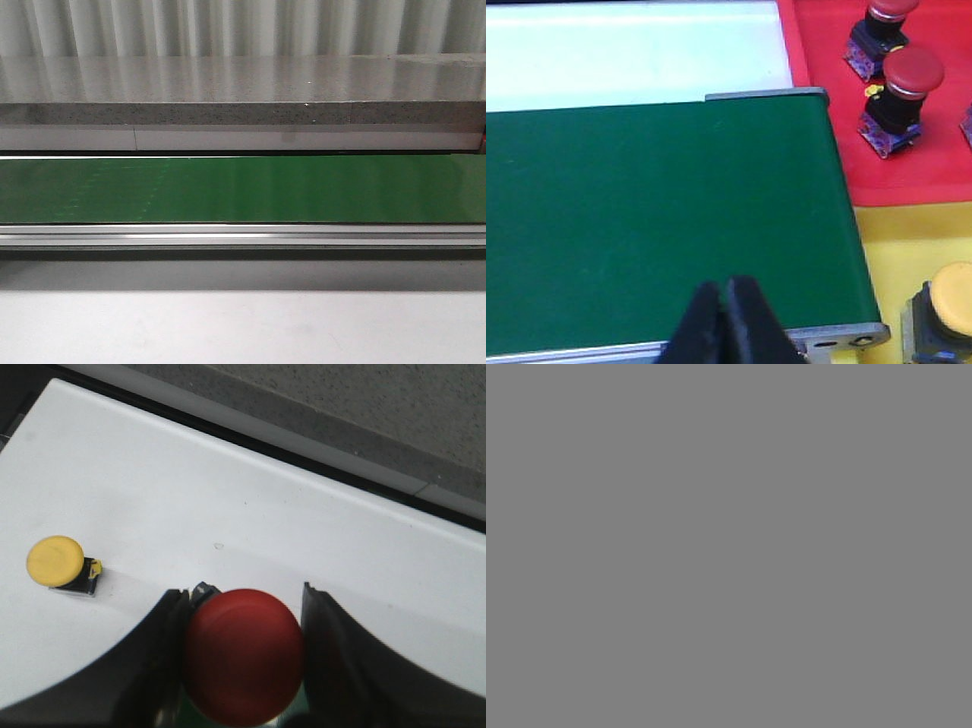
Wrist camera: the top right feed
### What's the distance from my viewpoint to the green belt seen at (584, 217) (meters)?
0.313 m.

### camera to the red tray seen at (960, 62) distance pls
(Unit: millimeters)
479 mm.

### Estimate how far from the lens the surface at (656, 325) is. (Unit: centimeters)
28.4 cm.

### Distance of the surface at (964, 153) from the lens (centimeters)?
42.6 cm.

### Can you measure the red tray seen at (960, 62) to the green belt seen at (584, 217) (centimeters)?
33.6 cm.

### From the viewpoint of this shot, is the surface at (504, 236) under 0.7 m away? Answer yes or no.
Yes.

